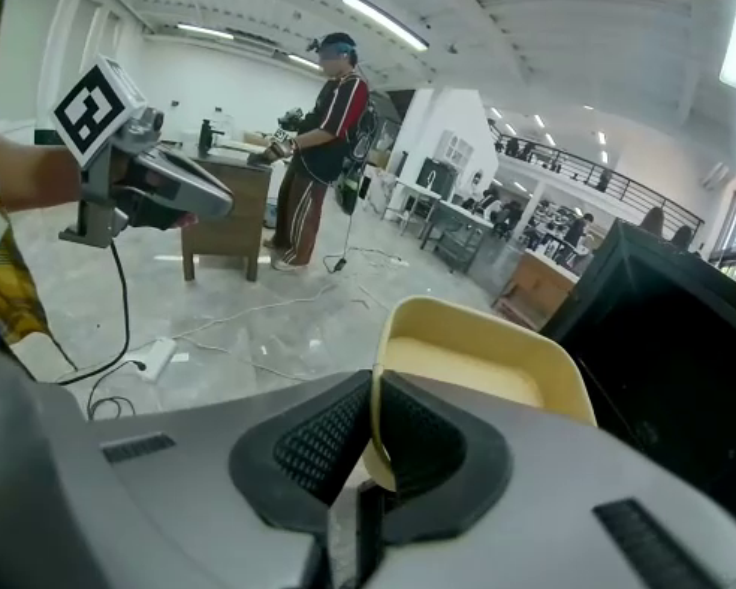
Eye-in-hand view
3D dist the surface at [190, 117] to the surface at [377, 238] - 5.49m
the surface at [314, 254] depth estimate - 2.05m
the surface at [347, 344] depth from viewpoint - 1.35m
